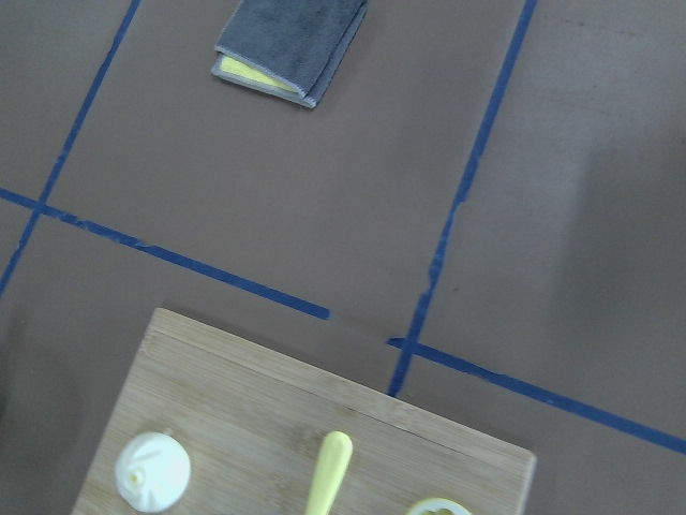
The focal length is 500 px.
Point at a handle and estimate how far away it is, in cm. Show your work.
Position in the image: (337, 445)
Endpoints: (314, 470), (342, 478)
Size in the image = sqrt((342 - 314)^2 + (478 - 470)^2) = 29 px
Real size: about 2.2 cm
Distance from the camera = focal length * real size / size in the image = 500 * 2.2 / 29 = 37.9 cm
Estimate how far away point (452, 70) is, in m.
0.46
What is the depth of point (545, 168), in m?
0.42
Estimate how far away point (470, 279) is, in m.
0.41
